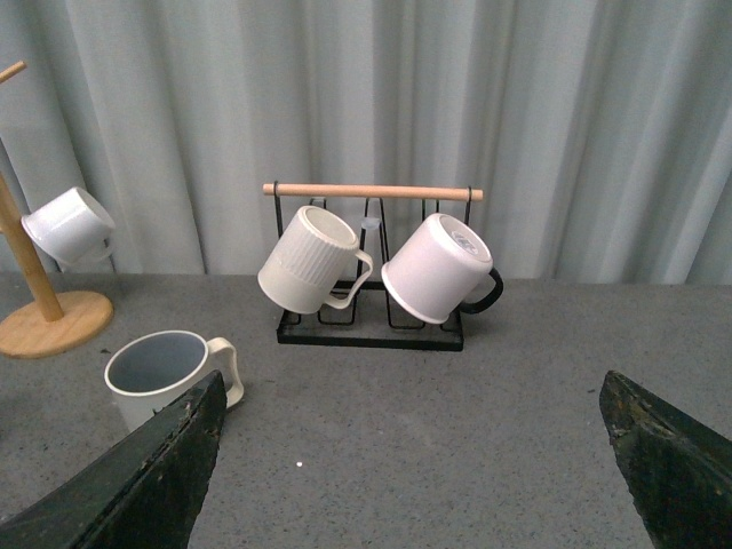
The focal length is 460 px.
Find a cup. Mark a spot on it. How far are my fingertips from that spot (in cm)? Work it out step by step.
Where the fingertips would meet: at (402, 382), depth ≈ 10.0 cm
Cup: at (303, 268), depth ≈ 48.1 cm
Ahead = object depth - fingertip depth = 48.1 - 10.0 = 38.1 cm
Right of the fingertips ≈ -7.4 cm
Down from the fingertips ≈ -3.5 cm
Total distance = √(ahead² + right² + down²) = √(38.1² + (-7.4)² + (-3.5)²) = 39.0 cm
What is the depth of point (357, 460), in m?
0.411
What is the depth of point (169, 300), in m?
0.641
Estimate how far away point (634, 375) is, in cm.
50.6
